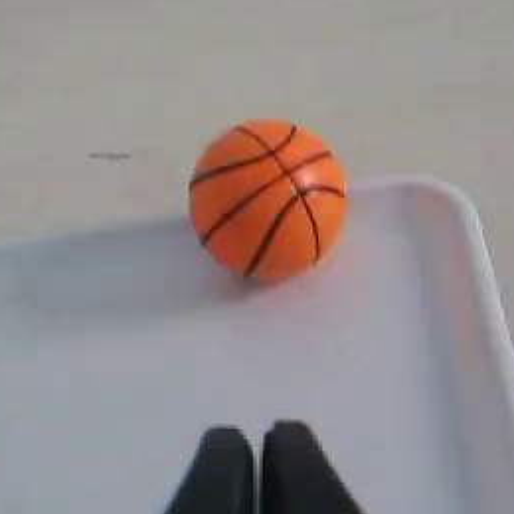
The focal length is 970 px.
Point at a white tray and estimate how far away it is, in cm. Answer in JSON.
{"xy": [4, 457], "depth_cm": 34.8}
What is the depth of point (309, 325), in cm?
36.6
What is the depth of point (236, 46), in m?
0.538
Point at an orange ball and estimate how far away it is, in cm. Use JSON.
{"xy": [263, 198], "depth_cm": 35.6}
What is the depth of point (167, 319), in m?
0.383
